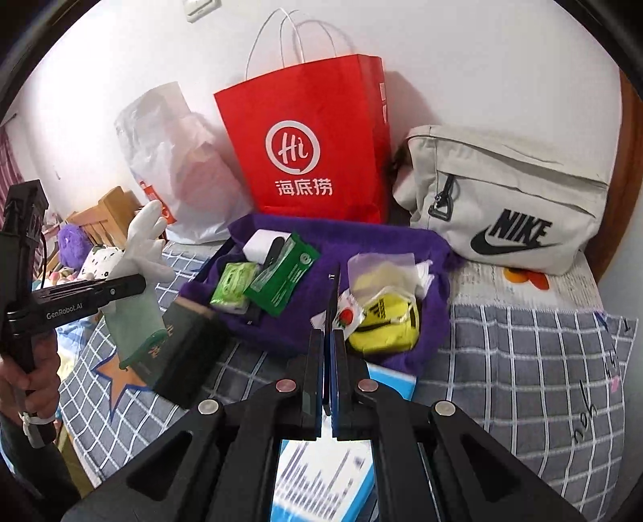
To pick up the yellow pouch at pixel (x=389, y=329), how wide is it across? 6.3 cm
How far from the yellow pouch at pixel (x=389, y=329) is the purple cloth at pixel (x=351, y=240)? 17.4 cm
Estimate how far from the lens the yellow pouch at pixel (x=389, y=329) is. 23.1 cm
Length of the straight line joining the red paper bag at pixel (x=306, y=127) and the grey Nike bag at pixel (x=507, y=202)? 27.3 cm
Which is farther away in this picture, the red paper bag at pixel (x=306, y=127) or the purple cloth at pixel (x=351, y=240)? the purple cloth
